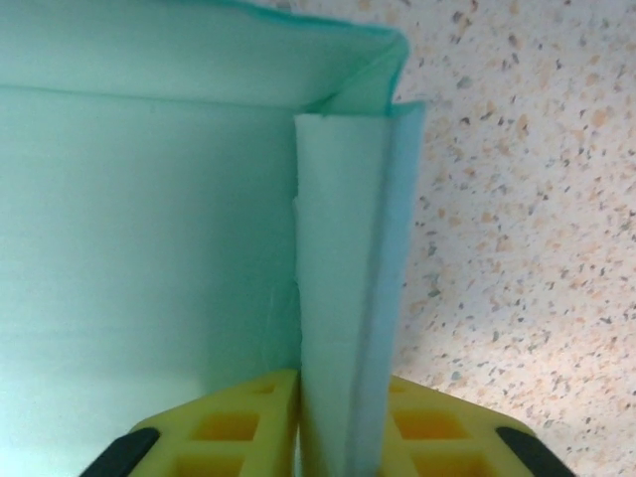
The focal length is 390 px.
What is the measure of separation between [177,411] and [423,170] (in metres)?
0.071

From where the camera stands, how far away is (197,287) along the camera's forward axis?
0.283 feet

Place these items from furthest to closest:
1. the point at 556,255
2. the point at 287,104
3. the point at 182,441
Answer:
the point at 556,255 > the point at 287,104 > the point at 182,441

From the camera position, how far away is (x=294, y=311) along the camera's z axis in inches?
3.64

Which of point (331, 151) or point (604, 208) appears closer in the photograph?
point (331, 151)

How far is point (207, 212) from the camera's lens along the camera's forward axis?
0.082 meters

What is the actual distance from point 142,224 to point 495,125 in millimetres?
83

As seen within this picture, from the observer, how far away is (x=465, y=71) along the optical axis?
0.086 m

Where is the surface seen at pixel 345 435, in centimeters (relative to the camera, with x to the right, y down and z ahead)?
(0.4, 3.2, 6.3)

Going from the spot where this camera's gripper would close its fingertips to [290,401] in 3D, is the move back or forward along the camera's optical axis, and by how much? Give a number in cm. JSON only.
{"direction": "back", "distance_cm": 1.9}

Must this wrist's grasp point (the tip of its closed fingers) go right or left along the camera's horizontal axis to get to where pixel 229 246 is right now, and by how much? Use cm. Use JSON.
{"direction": "left", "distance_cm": 2.1}

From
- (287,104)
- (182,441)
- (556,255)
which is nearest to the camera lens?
(182,441)

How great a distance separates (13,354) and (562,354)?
14.4cm

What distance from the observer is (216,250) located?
0.085 meters

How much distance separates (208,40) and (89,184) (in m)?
0.036

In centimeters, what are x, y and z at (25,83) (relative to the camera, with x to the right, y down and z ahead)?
(-5.3, -2.8, 6.9)

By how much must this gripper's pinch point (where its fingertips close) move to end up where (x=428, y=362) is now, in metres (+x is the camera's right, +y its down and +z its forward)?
(0.028, -0.002, 0.012)

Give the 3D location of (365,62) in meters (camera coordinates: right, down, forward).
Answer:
(0.009, -0.037, 0.080)

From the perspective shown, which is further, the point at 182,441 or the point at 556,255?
the point at 556,255

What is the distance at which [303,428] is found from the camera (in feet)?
0.277

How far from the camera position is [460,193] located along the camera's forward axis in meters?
0.094

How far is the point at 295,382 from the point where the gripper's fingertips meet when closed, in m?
0.013

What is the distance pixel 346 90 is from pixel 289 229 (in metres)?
0.032

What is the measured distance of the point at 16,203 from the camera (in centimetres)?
7.3

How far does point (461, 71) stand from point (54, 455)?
0.126m

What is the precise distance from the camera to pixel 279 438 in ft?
0.202
